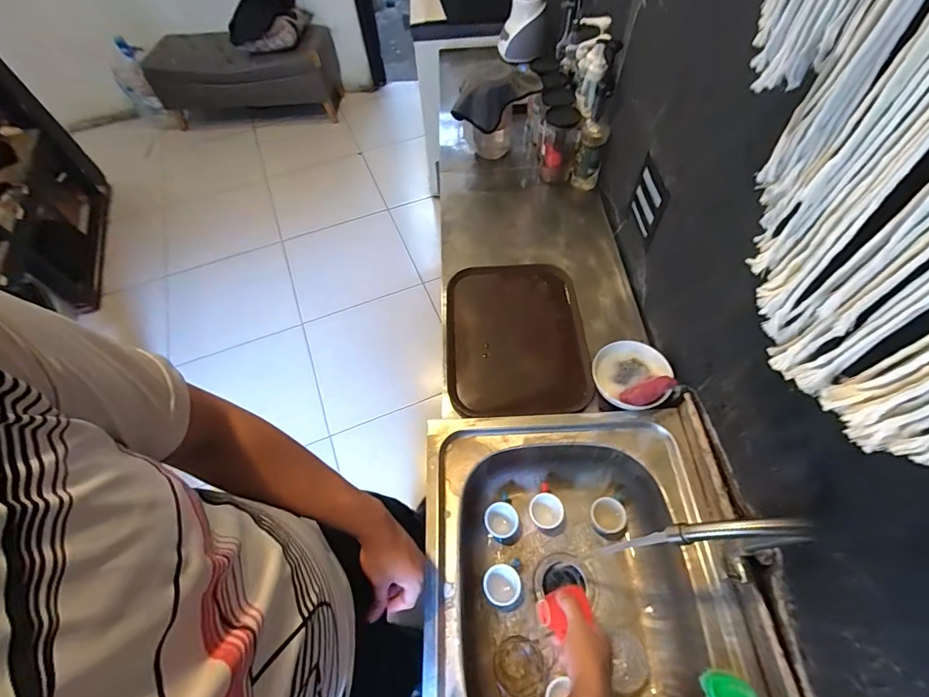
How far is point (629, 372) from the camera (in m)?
0.824
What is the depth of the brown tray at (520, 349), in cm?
94.5
